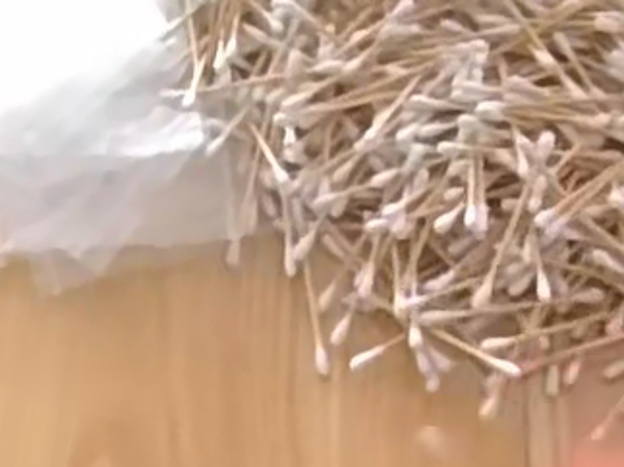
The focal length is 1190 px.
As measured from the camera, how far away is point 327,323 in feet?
1.460

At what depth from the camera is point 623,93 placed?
466 mm

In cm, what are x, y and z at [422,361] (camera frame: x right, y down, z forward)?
(3.9, 4.5, 42.6)

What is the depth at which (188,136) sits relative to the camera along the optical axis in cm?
46.0

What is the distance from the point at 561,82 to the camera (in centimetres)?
46.7

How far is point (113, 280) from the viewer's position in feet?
1.469

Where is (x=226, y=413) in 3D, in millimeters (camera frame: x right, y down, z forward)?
(-31, 65, 432)

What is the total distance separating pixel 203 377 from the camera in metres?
0.438

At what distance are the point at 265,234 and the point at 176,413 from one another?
0.255 ft

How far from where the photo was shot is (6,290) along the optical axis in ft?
1.465

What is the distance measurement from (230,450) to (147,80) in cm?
15.2

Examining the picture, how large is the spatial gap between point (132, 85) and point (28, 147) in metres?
0.048

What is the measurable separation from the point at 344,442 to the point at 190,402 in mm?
58

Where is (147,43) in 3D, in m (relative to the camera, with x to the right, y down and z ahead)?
(-0.068, -0.078, 0.486)

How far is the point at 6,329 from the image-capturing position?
44.2 centimetres

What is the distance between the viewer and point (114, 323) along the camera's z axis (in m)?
0.444

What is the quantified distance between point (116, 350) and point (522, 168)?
0.163 m
